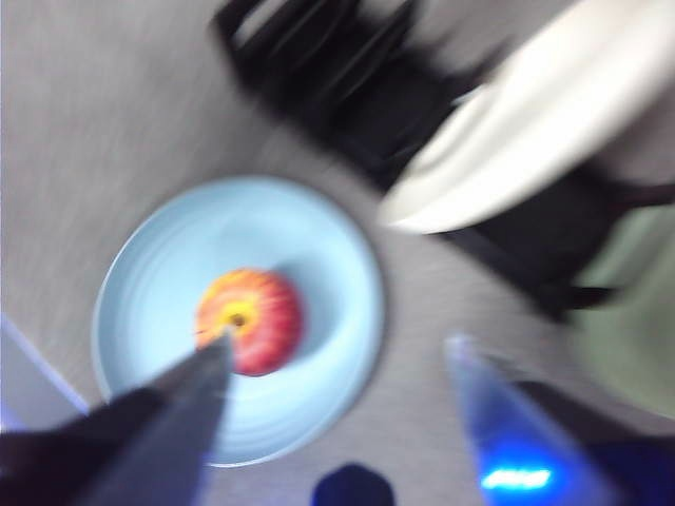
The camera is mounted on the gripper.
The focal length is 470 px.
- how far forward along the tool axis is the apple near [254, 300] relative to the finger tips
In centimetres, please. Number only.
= 14.2
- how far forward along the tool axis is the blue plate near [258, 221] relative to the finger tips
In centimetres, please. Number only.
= 23.9
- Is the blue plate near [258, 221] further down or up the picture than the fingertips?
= up
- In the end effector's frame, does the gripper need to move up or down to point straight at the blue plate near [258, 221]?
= down
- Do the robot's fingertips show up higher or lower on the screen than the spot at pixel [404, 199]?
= lower
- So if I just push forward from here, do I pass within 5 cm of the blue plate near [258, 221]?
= no
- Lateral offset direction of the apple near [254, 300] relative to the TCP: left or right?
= left
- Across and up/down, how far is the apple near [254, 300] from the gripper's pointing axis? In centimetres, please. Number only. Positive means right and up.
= [-5.5, -5.9]
